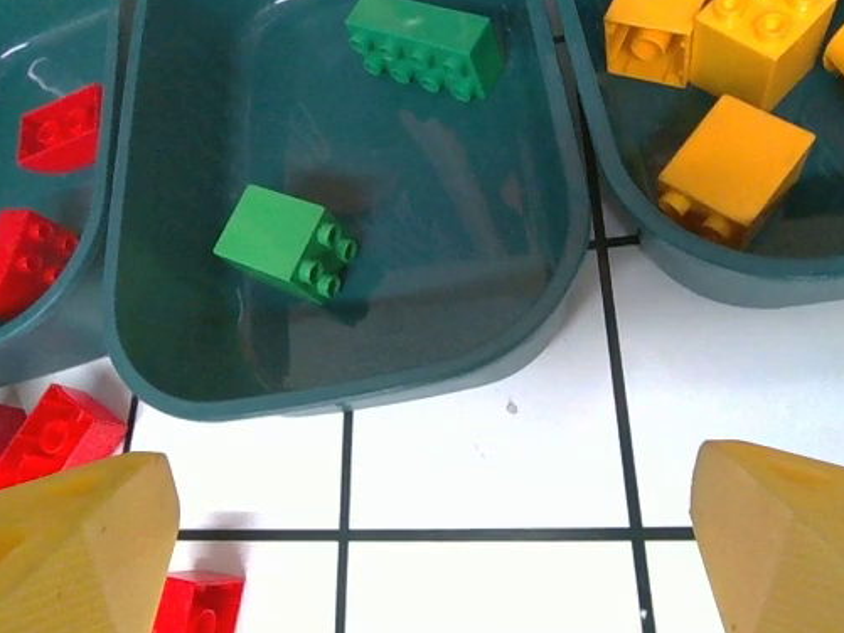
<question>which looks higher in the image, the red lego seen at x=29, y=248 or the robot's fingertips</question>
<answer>The red lego seen at x=29, y=248 is higher in the image.</answer>
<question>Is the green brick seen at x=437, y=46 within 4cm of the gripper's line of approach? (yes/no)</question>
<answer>Yes.</answer>
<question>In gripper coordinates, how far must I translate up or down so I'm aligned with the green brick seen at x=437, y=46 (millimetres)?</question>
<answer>Move 22mm up.</answer>
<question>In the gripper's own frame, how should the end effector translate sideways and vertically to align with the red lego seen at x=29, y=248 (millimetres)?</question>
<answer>Shift 179mm left and 66mm down.</answer>
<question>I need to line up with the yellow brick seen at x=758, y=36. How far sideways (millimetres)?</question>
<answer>It comes to 111mm right.</answer>
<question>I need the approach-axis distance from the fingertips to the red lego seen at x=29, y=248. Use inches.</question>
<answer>About 7.8in along the axis.</answer>
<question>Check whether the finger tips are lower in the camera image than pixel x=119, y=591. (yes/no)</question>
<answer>No.</answer>
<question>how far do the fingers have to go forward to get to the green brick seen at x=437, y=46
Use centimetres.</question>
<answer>That'd be 20.7cm.</answer>
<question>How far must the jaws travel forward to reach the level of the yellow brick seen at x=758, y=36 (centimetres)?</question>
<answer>About 15.7cm along the axis.</answer>
